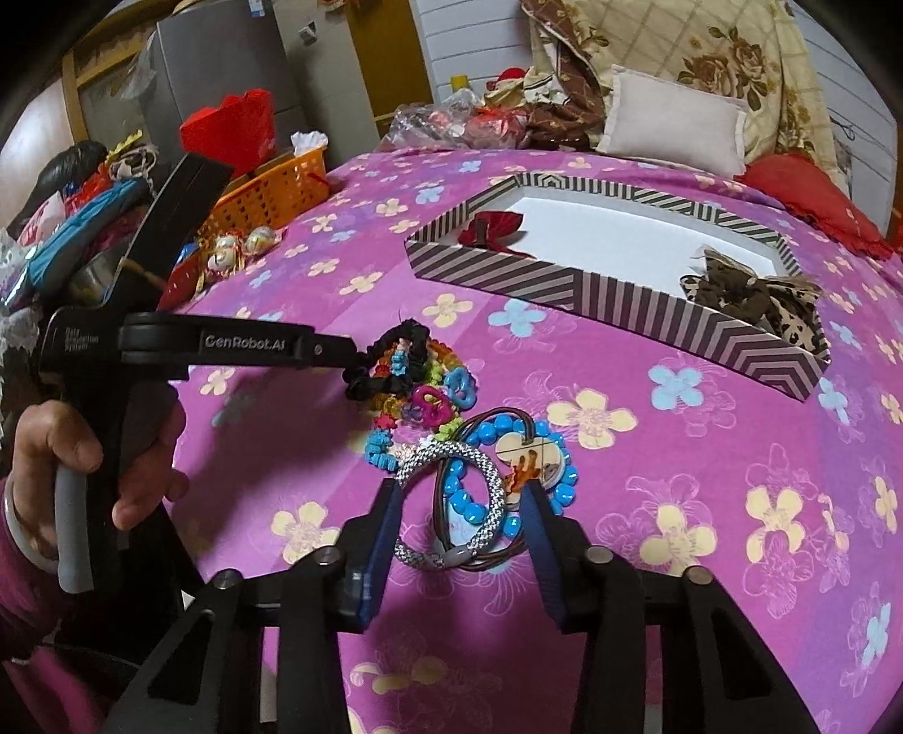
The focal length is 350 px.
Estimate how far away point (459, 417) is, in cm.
18.0
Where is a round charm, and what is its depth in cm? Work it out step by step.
Pixel: (540, 454)
Endpoints: (522, 470), (543, 437)
Span in the image = √((543 - 522)² + (470 - 437)²) = 39 px
Actual span ≈ 1.7 cm
Distance = focal length × actual span / span in the image = 350 × 1.7 / 39 = 15.3 cm
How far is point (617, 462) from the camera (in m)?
0.152
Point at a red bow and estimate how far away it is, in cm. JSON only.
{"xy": [484, 230], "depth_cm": 27.9}
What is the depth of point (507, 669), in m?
0.103
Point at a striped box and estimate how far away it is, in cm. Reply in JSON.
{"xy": [741, 348], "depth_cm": 15.4}
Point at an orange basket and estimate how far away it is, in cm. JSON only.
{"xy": [293, 187], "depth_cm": 52.7}
